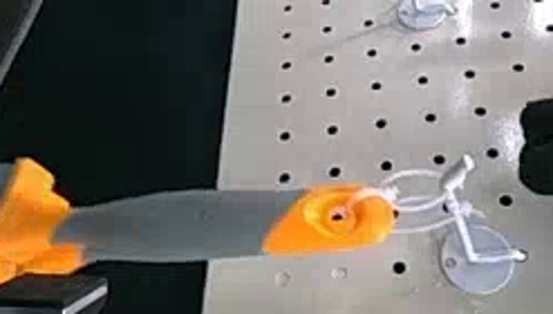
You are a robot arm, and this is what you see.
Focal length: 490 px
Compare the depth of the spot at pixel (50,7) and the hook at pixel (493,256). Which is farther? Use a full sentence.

Comparing how far the spot at pixel (50,7) and the hook at pixel (493,256) are from the camera, the farther is the spot at pixel (50,7).

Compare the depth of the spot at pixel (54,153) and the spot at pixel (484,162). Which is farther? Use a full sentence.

Comparing how far the spot at pixel (54,153) and the spot at pixel (484,162) are from the camera, the farther is the spot at pixel (54,153).

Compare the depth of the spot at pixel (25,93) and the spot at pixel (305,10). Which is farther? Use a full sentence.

Comparing how far the spot at pixel (25,93) and the spot at pixel (305,10) are from the camera, the farther is the spot at pixel (25,93).

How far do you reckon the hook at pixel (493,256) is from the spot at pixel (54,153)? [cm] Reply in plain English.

Straight-line distance, the hook at pixel (493,256) to the spot at pixel (54,153): 32.8 cm.

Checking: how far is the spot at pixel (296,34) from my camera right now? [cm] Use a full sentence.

The range from the camera to the spot at pixel (296,34) is 33.9 cm.

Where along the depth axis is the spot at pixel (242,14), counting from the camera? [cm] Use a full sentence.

Judging by eye, the spot at pixel (242,14) is 36.4 cm from the camera.

